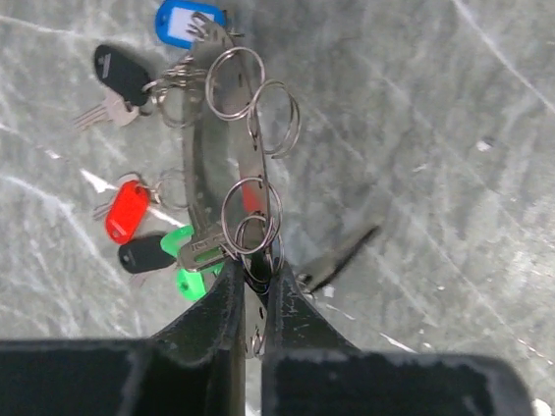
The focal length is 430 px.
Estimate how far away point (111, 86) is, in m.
0.239
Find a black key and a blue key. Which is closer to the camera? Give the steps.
Black key: pixel (125, 77), depth ≈ 23.4 cm
Blue key: pixel (174, 13), depth ≈ 20.7 cm
Compare the depths: 20.7 < 23.4
Closer: blue key
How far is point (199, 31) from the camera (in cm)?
20.0
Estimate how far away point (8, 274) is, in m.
0.340
